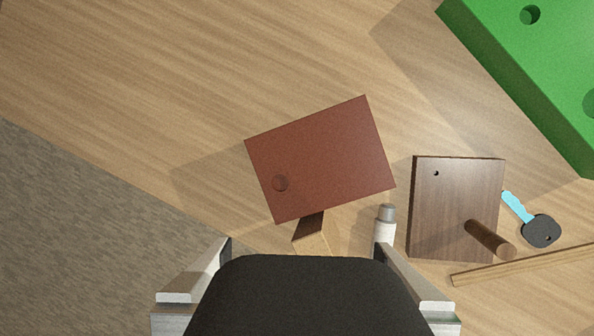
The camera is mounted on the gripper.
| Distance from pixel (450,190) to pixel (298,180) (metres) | 0.12 m |
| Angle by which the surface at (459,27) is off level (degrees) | 90° |
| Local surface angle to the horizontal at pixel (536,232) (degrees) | 0° |
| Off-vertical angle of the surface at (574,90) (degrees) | 90° |
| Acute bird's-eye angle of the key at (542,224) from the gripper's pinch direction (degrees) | 44° |
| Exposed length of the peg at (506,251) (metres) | 0.05 m |
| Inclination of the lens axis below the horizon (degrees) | 79° |
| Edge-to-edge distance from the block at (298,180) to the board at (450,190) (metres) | 0.02 m |
